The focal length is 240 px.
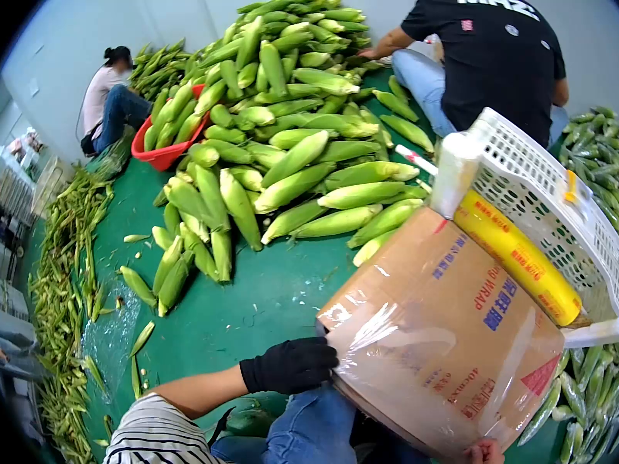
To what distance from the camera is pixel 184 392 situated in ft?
0.92

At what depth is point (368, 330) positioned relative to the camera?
34.3 centimetres

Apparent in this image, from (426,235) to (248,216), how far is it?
0.50 meters

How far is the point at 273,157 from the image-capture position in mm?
706

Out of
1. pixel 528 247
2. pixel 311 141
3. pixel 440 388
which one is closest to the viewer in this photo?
pixel 440 388

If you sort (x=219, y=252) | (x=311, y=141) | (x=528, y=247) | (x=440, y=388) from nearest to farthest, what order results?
(x=440, y=388), (x=528, y=247), (x=311, y=141), (x=219, y=252)

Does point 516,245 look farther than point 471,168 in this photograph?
Yes

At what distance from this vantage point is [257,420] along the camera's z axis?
432 mm

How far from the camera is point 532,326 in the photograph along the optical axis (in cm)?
27.4

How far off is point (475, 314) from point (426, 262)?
0.432 ft

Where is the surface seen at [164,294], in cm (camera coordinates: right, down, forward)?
(-49.1, 20.8, 67.3)

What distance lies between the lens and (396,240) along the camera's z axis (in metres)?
0.41

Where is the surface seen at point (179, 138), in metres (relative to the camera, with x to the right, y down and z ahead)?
(-0.507, -0.355, 0.770)

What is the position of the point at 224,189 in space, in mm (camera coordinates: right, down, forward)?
(-250, -125, 665)

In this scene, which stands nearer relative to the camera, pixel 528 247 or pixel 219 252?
pixel 528 247

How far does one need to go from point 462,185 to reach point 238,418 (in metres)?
0.69

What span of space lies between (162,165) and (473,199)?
3.450 feet

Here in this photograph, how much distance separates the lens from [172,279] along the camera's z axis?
67.2 cm

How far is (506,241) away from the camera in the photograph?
0.36 m

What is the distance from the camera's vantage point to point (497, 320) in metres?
0.30

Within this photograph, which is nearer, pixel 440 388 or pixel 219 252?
pixel 440 388

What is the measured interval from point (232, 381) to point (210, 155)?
1.886 ft

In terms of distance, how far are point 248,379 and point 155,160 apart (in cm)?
84.7
